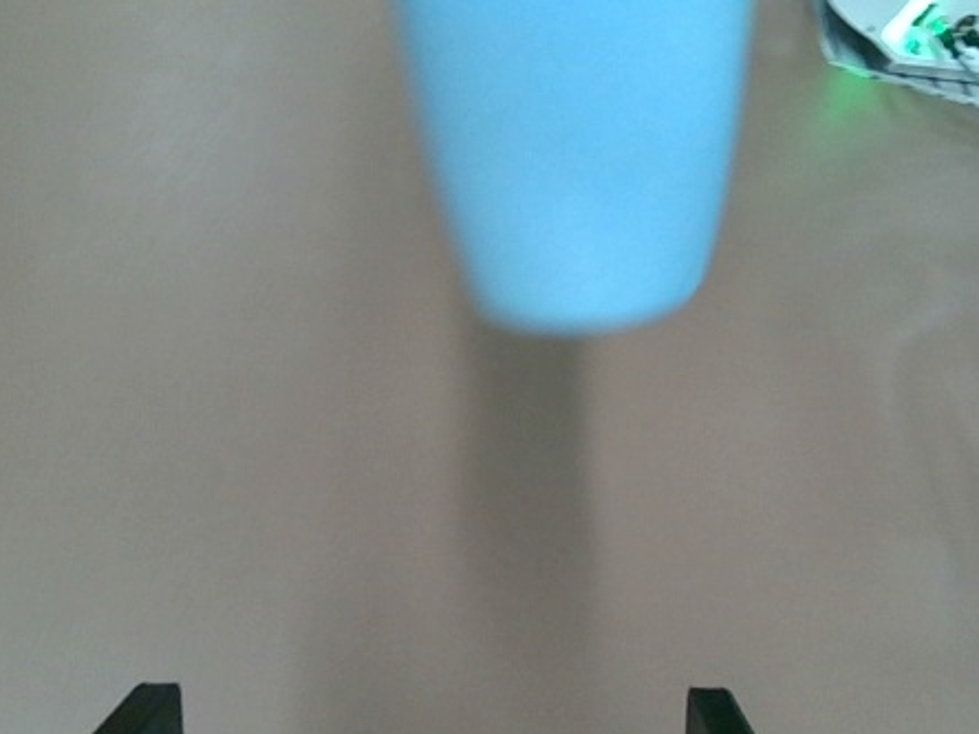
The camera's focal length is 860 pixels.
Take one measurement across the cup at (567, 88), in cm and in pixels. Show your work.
Real size: about 8.8 cm
Endpoints: (415, 88), (741, 88)
Size in pixels = 741 - 415 = 326 px
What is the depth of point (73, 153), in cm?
54.2
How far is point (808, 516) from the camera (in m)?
0.563
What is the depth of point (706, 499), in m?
0.548
